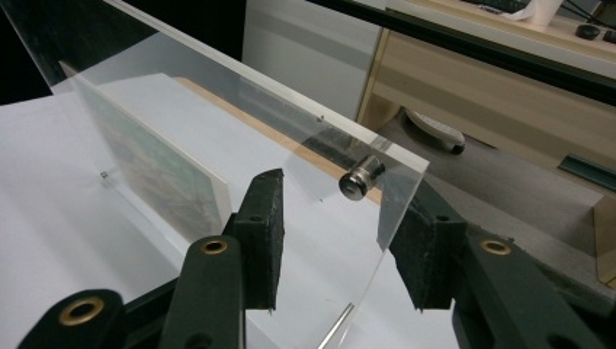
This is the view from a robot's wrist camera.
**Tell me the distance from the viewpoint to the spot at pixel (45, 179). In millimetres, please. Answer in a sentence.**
From where the picture was taken, the spot at pixel (45, 179) is about 360 millimetres away.

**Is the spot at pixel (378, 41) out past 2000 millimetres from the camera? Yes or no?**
no

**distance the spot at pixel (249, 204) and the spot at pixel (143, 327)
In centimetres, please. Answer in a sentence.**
The vector from the spot at pixel (249, 204) to the spot at pixel (143, 327) has a length of 3.6 centimetres.

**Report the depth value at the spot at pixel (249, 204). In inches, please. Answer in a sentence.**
The camera sees the spot at pixel (249, 204) at a depth of 3.3 inches.

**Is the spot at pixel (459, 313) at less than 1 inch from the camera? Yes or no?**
no

